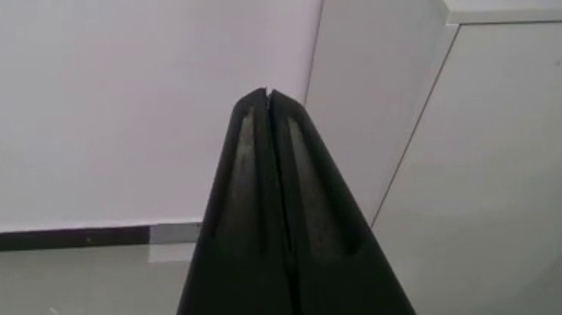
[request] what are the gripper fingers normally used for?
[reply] grabbing and holding things
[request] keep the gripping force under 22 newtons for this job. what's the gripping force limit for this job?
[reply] the gripping force has to stay under 22 newtons.
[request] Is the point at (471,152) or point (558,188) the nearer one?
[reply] The point at (471,152)
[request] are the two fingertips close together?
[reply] yes, they're close together
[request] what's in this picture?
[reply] a black two-fingered gripper points towards a white wall with a dark skirting strip, with a shiny grey floor below and a pale panelled surface on the right.
